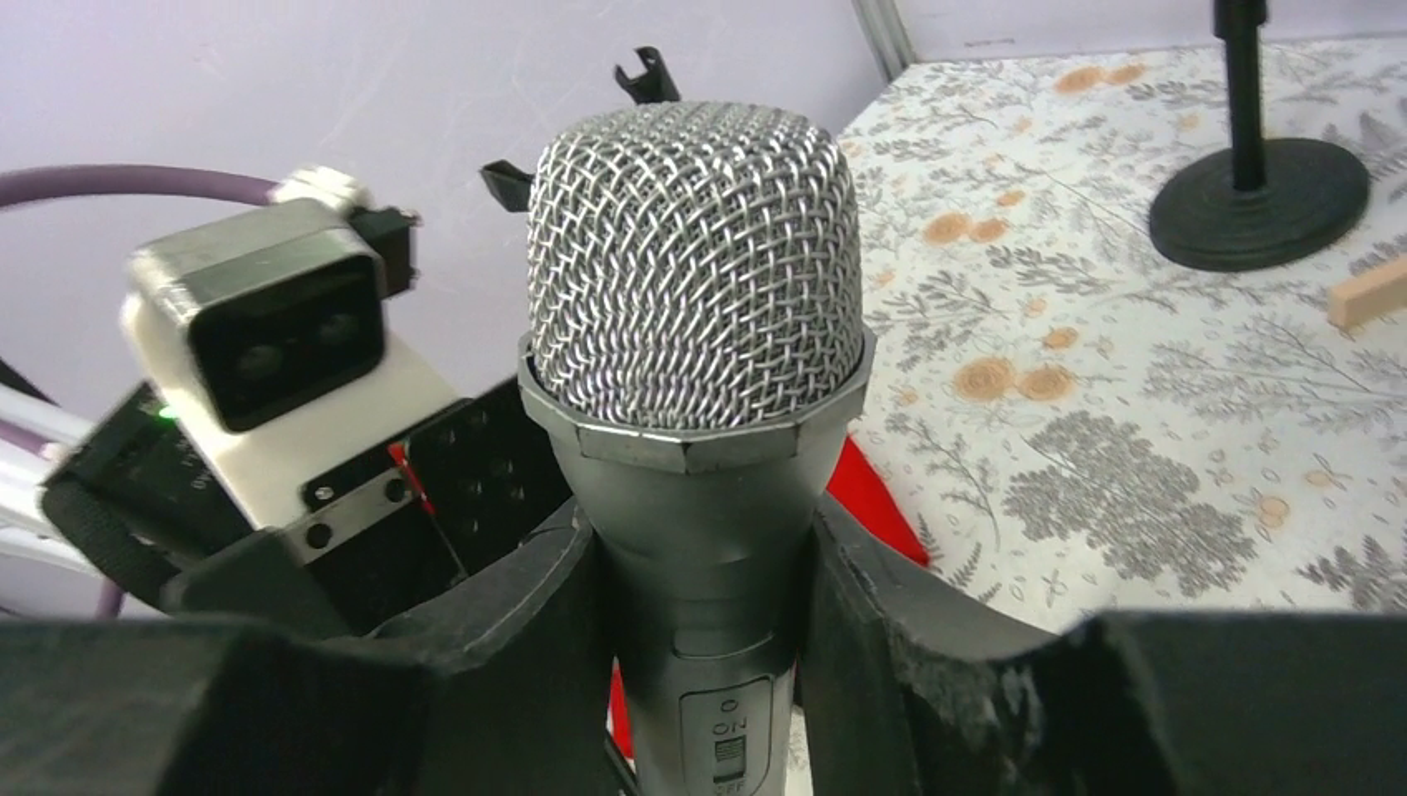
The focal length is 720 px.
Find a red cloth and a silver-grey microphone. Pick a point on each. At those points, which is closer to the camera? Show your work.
Red cloth: pixel (856, 488), depth ≈ 45.5 cm
Silver-grey microphone: pixel (701, 344), depth ≈ 8.6 cm
Depths: 8.6 < 45.5
Closer: silver-grey microphone
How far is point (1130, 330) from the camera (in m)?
0.445
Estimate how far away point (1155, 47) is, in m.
0.619
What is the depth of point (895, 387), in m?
0.518
